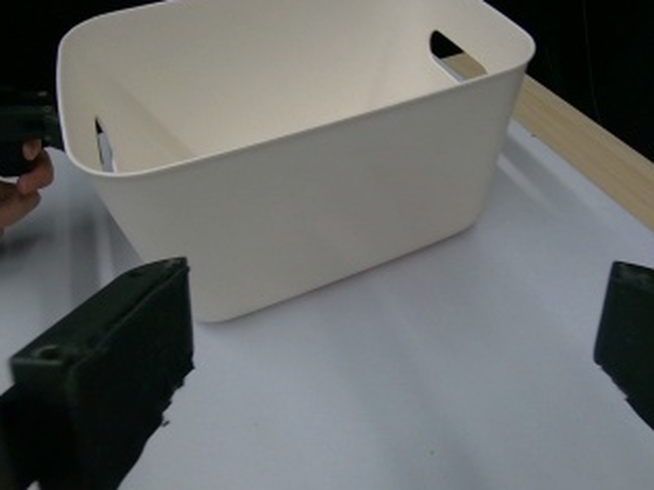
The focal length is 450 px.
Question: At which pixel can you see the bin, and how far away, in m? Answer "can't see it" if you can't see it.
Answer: (324, 189), 0.253 m

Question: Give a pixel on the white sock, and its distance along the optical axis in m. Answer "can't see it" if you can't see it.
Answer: can't see it

